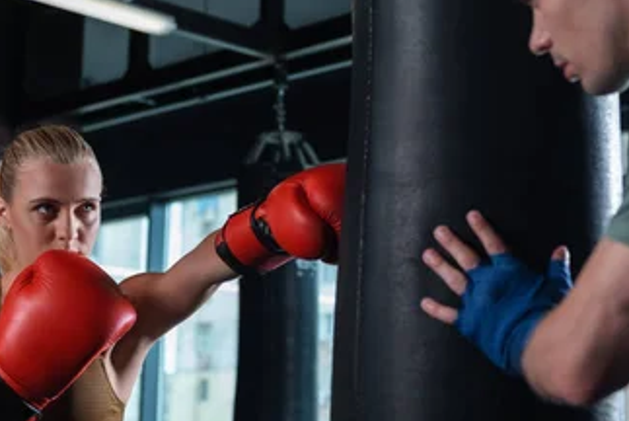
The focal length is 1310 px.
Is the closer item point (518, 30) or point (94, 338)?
point (518, 30)

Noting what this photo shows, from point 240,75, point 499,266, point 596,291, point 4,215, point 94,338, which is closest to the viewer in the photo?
point 596,291

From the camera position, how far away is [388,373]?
142cm

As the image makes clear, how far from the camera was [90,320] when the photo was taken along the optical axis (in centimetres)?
207

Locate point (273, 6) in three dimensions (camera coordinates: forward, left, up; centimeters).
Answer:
(607, 19, 94)

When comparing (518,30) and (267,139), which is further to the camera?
(267,139)

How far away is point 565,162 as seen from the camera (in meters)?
1.44

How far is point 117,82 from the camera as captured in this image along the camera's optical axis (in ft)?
22.8

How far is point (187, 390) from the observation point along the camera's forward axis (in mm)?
8771

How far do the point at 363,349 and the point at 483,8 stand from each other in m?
0.40

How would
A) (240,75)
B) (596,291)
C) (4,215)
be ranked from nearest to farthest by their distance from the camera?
(596,291) → (4,215) → (240,75)

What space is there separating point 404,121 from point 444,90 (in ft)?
0.19

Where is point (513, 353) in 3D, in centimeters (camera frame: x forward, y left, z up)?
(121, -18, -13)

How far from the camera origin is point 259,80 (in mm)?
6836

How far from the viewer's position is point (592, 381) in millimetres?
1114

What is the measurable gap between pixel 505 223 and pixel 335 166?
32.4 inches

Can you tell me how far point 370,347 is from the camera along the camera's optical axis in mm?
1452

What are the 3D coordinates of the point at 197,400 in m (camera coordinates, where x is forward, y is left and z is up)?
(8.75, 0.77, -1.26)

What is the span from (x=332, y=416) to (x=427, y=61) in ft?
1.38

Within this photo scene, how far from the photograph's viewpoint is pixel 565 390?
1.13 m

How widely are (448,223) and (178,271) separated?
1.09 metres

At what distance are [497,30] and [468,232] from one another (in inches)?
9.2

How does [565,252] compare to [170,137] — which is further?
[170,137]
